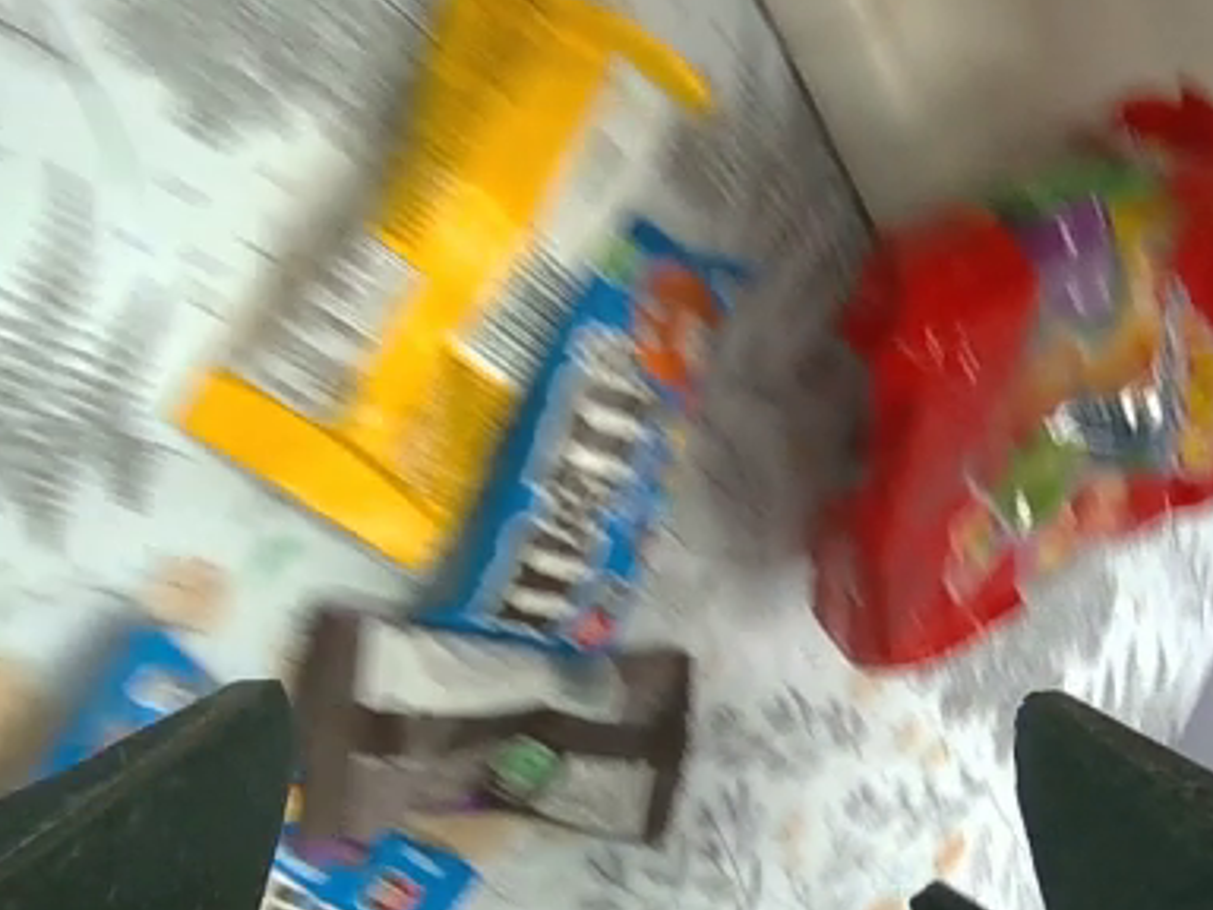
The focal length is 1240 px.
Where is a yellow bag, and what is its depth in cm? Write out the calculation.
Pixel: (374, 396)
Endpoints: (301, 501), (601, 3)
Size in the image = sqrt((601 - 301)**2 + (501 - 3)**2) = 581 px
Actual size ~ 13.3 cm
Distance from the camera = focal length * actual size / size in the image = 1240 * 13.3 / 581 = 28.4 cm
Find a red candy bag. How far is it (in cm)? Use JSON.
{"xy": [1047, 333], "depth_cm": 33.6}
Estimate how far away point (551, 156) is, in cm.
28.1
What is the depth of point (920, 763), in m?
0.530
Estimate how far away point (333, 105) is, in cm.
27.1
